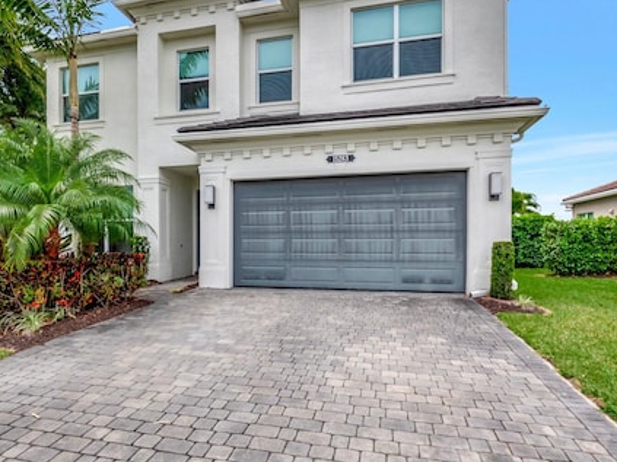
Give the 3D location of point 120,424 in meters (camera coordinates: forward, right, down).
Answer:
(3.21, -1.57, 1.62)

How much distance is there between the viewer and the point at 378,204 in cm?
959

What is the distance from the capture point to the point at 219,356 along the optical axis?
497 centimetres

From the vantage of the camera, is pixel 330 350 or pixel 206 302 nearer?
pixel 330 350

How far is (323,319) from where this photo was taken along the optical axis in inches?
273

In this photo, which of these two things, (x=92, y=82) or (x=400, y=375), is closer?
(x=400, y=375)

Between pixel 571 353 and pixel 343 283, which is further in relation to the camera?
pixel 343 283

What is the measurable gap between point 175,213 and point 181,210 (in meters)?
0.40

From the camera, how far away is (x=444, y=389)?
13.7 feet

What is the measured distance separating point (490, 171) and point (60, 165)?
8543 millimetres

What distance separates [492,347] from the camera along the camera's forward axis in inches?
222

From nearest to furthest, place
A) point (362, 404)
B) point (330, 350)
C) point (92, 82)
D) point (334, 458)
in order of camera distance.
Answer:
point (334, 458)
point (362, 404)
point (330, 350)
point (92, 82)

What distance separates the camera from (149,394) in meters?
3.81

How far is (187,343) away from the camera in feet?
18.0

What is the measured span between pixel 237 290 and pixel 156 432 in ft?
21.5

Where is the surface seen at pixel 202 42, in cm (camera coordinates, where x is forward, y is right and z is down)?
(1159, -316, -551)

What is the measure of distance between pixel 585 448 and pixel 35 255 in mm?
7617

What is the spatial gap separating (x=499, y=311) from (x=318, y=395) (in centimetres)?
508

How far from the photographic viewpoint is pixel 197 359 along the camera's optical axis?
4847 mm

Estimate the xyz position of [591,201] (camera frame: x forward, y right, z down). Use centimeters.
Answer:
(2181, 1385, -144)

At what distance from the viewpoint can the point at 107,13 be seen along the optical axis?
1005 centimetres

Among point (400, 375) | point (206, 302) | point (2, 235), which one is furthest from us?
point (206, 302)

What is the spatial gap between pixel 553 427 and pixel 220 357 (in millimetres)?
3364
